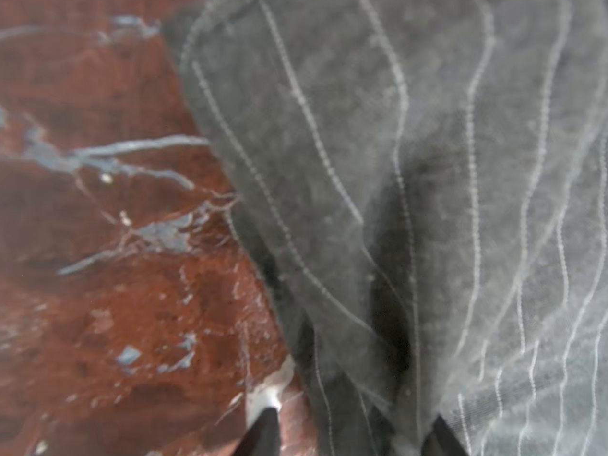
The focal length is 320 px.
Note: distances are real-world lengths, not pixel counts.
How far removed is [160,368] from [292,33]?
0.078 metres

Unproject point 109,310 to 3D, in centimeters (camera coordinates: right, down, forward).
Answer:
(-4.2, 1.7, 7.8)

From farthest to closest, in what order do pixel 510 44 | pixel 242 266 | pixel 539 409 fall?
pixel 539 409
pixel 242 266
pixel 510 44

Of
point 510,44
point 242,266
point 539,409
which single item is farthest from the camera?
point 539,409

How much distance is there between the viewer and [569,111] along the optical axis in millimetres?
63

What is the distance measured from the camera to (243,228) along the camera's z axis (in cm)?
8.0

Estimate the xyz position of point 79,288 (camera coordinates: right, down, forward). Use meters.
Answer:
(-0.046, 0.012, 0.075)

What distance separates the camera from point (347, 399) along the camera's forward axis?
9.9 cm

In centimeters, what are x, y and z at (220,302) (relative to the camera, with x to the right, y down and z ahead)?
(-2.0, 1.8, 8.4)

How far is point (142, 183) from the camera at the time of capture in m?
0.072

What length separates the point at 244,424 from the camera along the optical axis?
9.8cm

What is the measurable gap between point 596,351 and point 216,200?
0.141 m

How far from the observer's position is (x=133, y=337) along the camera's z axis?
8.1 centimetres

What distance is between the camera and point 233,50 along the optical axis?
66mm

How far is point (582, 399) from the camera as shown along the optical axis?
0.364ft

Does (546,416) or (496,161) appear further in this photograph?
(546,416)

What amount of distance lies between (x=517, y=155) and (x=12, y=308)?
108mm

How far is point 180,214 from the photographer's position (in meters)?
0.076

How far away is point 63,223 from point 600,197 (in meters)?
0.128

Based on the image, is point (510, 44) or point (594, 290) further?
point (594, 290)

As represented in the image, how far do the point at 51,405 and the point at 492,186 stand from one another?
0.360 feet

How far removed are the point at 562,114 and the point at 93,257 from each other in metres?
0.103

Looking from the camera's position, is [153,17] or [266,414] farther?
[266,414]
